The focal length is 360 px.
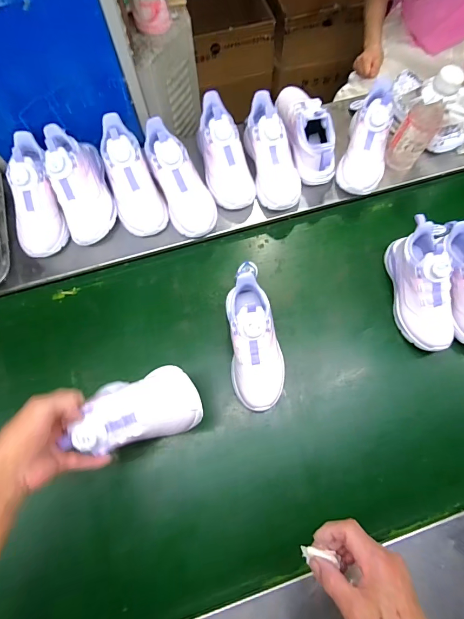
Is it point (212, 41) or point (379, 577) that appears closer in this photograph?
point (379, 577)

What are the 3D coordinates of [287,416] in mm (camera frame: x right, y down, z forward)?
(96, 181, 612)

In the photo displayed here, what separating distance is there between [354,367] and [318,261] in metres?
0.21

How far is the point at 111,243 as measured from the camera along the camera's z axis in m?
0.70

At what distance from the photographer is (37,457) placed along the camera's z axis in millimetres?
402

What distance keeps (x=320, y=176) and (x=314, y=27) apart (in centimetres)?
98.1

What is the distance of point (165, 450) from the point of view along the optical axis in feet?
1.96

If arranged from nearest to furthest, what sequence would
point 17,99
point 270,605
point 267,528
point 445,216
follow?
point 270,605 → point 267,528 → point 17,99 → point 445,216

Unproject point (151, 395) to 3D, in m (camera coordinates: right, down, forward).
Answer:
(-0.099, 0.106, 0.454)

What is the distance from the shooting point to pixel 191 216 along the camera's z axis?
2.148 ft

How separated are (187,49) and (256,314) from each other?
1.763ft

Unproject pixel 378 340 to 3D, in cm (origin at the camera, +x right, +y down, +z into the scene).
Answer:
(27.0, 5.6, 64.8)

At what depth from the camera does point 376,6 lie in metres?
1.03

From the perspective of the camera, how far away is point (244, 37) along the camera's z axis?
1.30 m

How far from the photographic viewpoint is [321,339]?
65.3 centimetres

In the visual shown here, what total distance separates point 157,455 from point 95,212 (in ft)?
1.42

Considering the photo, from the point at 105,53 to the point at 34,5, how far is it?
107 mm

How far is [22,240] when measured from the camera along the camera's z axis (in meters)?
0.66

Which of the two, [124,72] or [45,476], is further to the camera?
[124,72]

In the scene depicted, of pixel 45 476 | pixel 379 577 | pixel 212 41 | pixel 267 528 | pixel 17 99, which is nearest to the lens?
pixel 379 577

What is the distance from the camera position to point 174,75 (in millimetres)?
696

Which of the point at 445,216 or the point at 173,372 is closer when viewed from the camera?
the point at 173,372

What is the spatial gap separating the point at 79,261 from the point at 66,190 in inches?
5.10
